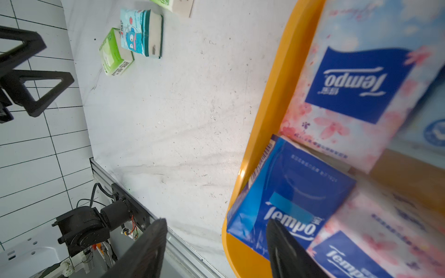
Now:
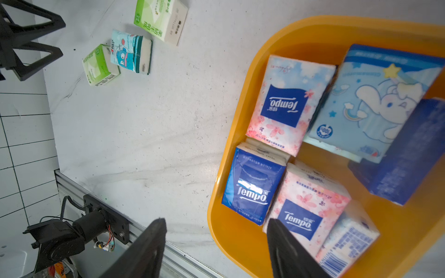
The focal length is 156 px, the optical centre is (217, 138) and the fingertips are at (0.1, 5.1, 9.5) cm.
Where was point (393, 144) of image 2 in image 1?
out of view
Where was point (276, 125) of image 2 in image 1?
[333, 120]
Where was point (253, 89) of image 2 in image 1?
[292, 62]
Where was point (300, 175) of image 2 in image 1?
[384, 206]
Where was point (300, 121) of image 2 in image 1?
[387, 113]
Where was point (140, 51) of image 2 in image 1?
[148, 29]
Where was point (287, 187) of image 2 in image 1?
[349, 216]
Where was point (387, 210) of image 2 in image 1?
out of view
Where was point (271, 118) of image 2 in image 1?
[326, 106]
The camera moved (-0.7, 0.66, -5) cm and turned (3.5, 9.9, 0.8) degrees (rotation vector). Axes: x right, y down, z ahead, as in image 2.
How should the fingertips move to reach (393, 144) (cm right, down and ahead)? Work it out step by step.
Match in image 1: out of view, so can't triangulate
Depth: about 11.6 cm
Right of the camera = (x - centre x) * depth / focal length = (393 - 217) * 11.6 / 156 = 13.1 cm
Down from the camera = (y - centre y) * depth / focal length = (144 - 138) * 11.6 / 156 = 0.4 cm
Offset = (right, down, depth) - fingertips = (13.1, 0.4, 11.6) - (0.1, 5.1, 9.5) = (13.0, -4.7, 2.1) cm
Between the fingers? no
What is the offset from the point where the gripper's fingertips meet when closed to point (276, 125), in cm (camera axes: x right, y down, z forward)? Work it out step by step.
Match in image 1: (333, 120)
Lens distortion: small
With the camera's turn undone = (333, 120) rotated by (-3.5, -9.9, -0.8) degrees = (295, 130)
Parallax in x = 295 - 276 = 19 px
Pixels from centre = 295 - 217 = 78 px
Depth = (focal length * move right - pixels from centre * move ahead) / parallax = (156 * (-0.7) - 78 * (-5)) / 19 = (-109.2 - (-390)) / 19 = 280.8 / 19 = 14.8 cm
Right of the camera = (x - centre x) * depth / focal length = (276 - 217) * 14.8 / 156 = 5.6 cm
Down from the camera = (y - centre y) * depth / focal length = (125 - 138) * 14.8 / 156 = -1.2 cm
Offset = (right, down, depth) - fingertips = (5.6, -1.2, 14.8) - (0.1, 5.1, 9.5) = (5.5, -6.3, 5.3) cm
Between the fingers? no
